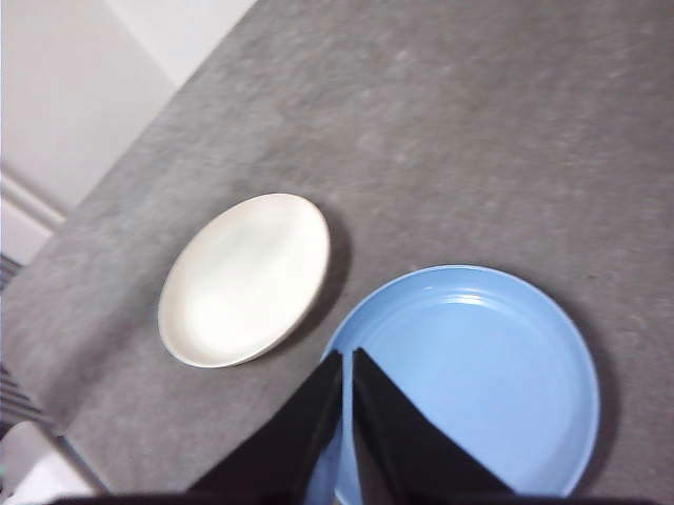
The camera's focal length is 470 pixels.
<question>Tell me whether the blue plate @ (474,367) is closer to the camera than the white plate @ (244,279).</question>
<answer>Yes.</answer>
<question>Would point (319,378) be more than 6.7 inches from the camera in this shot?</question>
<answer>No.</answer>
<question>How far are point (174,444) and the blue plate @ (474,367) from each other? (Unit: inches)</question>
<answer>11.0 inches.</answer>
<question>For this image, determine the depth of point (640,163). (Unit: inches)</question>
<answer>15.3 inches.</answer>
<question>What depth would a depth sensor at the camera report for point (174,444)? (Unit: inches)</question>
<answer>17.1 inches.</answer>
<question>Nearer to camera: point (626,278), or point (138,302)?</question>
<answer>Point (626,278).</answer>
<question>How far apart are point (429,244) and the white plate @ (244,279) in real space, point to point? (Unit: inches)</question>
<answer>7.9 inches.</answer>
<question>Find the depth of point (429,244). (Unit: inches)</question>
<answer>17.1 inches.</answer>
